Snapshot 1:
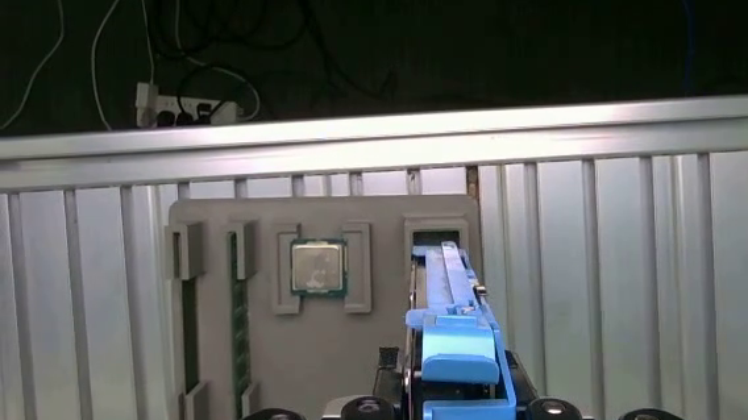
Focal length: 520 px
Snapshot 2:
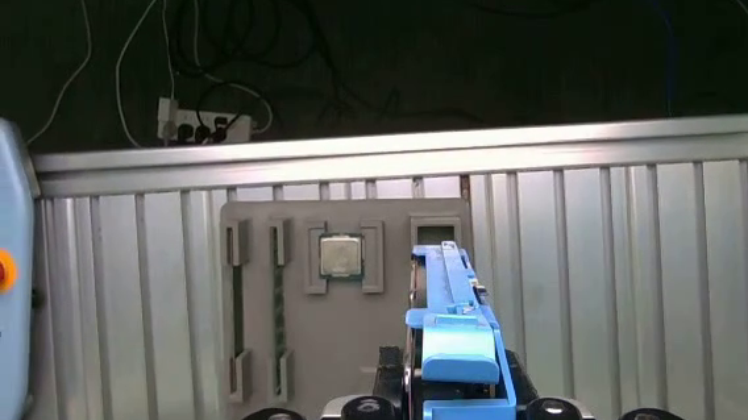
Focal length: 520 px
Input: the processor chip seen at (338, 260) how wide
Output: approximately 3.4 centimetres
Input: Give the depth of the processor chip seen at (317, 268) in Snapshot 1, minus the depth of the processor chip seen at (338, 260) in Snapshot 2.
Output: -8.6 centimetres
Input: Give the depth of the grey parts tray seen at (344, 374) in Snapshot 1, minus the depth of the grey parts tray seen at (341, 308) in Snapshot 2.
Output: -8.3 centimetres
